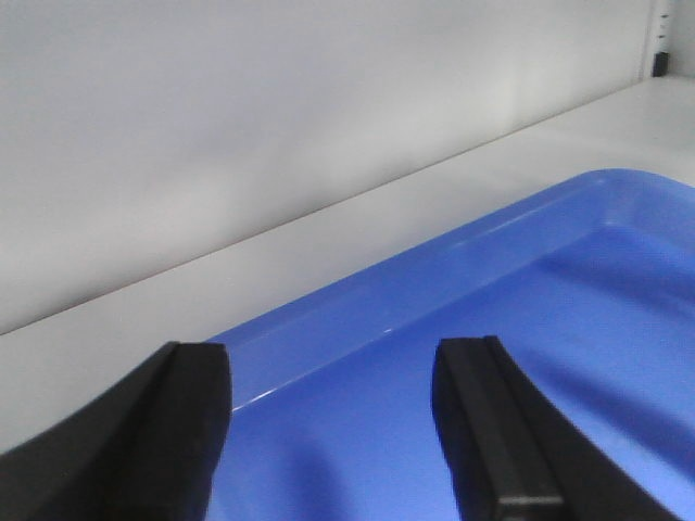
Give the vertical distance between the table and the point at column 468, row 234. ~3.4 centimetres
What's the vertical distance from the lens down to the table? ~21.3 centimetres
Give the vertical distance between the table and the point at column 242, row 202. ~2.7 centimetres
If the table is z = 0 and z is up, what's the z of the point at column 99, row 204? ~6.1 centimetres
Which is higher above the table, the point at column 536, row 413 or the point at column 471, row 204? The point at column 536, row 413
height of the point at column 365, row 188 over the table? ~0.0 centimetres
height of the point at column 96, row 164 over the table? ~8.7 centimetres
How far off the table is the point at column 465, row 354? ~13.5 centimetres
